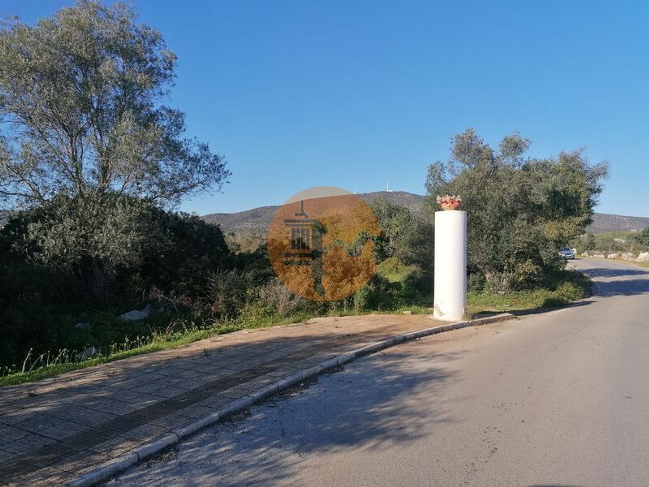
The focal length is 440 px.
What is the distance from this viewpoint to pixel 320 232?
52.5ft

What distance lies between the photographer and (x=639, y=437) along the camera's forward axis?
174 inches

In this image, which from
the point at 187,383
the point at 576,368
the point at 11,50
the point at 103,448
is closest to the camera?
the point at 103,448

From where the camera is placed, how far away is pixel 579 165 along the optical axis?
24.9m

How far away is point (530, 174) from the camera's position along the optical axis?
72.5 ft

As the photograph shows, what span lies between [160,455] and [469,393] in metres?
3.79

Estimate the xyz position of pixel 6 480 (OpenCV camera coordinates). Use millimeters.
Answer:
(-2491, 1857, 3461)

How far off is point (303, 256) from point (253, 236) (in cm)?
642

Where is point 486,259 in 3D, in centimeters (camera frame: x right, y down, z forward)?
(691, 70, 1886)

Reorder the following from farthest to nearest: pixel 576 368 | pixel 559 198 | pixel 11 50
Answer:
pixel 559 198
pixel 11 50
pixel 576 368

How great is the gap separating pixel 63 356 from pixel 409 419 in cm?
831

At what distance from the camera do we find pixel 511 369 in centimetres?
704

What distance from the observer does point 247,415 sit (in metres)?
4.97

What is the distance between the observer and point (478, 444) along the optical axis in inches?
165

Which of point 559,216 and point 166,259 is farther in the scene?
point 559,216

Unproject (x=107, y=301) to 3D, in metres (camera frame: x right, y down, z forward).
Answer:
(-6.70, 1.80, 13.66)

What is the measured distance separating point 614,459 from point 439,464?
63.1 inches

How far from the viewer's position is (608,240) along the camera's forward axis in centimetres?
7219

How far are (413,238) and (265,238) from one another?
7.75 meters

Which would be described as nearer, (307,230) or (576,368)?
(576,368)

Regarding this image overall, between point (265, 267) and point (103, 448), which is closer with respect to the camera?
point (103, 448)

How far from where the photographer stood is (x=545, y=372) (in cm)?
682

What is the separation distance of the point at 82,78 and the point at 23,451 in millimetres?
12054
